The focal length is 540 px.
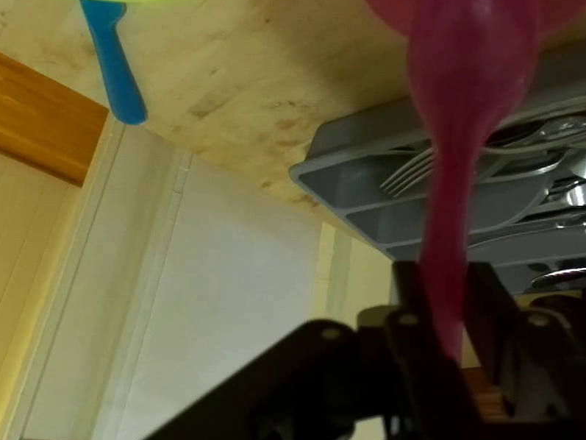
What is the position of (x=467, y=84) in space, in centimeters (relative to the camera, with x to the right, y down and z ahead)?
(4.8, -3.7, 14.6)

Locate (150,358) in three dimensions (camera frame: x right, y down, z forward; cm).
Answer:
(-43.8, 43.1, 170.7)

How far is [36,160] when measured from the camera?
8.388 ft

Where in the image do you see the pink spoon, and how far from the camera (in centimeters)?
(466, 82), 14.6 centimeters

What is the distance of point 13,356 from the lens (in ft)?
7.910

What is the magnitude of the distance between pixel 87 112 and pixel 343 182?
190.8 cm

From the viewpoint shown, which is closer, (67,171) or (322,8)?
(322,8)

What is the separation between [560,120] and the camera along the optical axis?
0.947 feet

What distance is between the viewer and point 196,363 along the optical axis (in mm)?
1786

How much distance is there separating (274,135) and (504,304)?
28.7 cm

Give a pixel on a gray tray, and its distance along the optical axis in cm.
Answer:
(356, 135), 33.6 cm

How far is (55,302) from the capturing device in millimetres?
1600

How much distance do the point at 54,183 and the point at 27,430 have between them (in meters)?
1.495

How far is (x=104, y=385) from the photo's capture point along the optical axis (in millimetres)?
1612

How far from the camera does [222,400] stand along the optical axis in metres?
0.098

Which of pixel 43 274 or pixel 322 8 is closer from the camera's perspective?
pixel 322 8

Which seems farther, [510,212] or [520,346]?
[510,212]

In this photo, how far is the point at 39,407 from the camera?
149.6 centimetres
